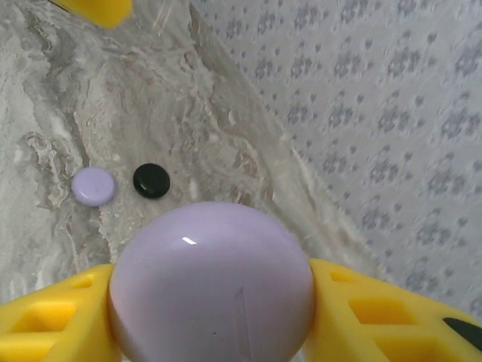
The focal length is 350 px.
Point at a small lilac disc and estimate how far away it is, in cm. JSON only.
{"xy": [92, 182], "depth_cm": 40.4}
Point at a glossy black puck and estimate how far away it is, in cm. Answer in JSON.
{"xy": [151, 179], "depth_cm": 44.3}
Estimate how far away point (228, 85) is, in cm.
66.8
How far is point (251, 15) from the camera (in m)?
0.694
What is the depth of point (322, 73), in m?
0.606
